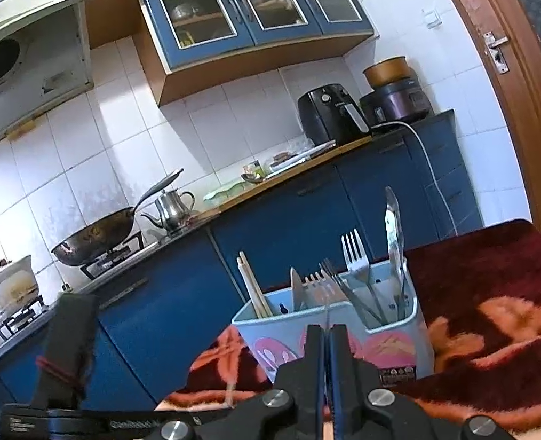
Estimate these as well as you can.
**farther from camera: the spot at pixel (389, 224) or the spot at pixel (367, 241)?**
spot at pixel (367, 241)

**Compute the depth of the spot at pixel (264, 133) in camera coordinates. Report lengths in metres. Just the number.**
1.5

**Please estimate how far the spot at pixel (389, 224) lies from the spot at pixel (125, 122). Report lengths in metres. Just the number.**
1.3

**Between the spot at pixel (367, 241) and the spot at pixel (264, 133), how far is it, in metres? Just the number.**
0.7

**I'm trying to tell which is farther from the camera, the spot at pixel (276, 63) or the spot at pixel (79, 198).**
spot at pixel (276, 63)

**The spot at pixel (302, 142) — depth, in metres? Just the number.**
1.6

